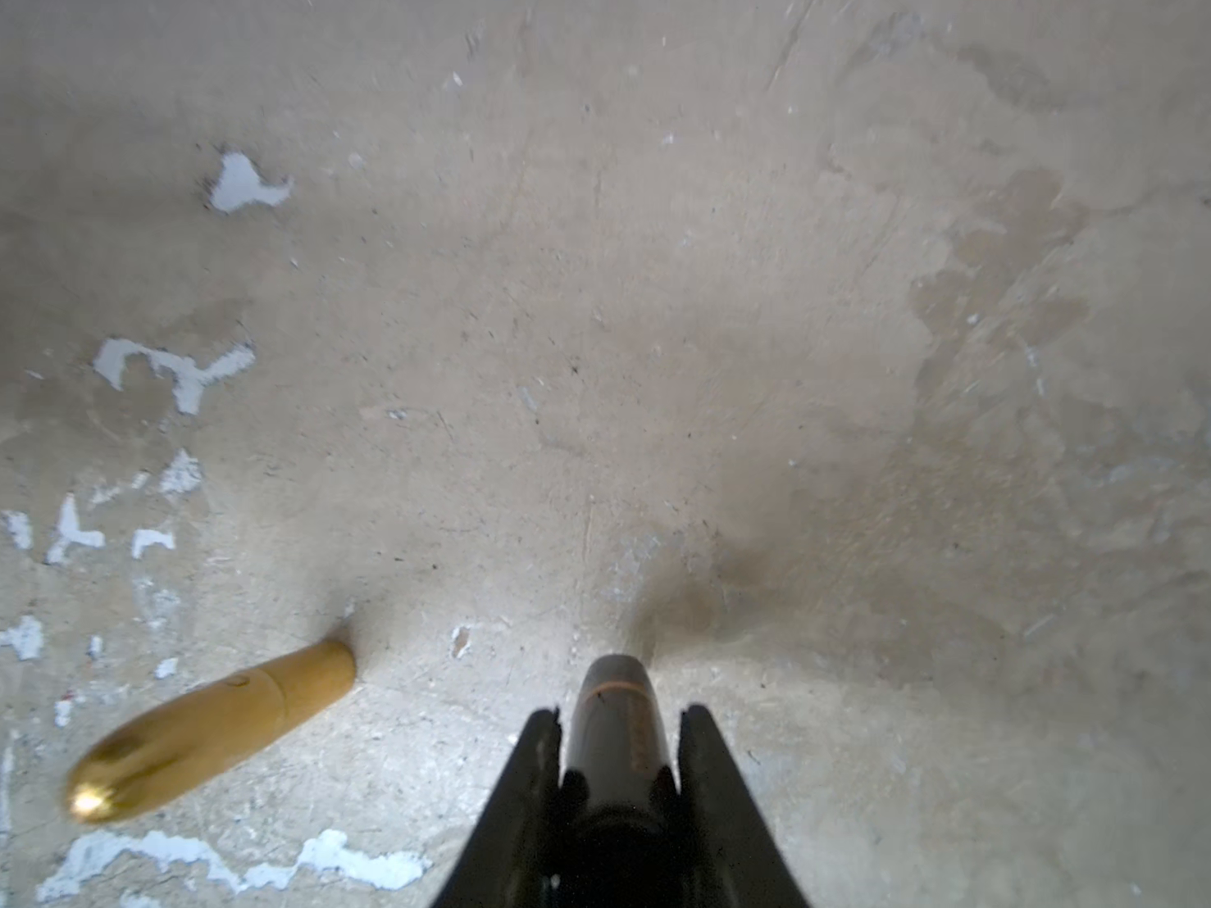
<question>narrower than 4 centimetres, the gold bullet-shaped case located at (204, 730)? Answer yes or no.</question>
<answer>Yes.</answer>
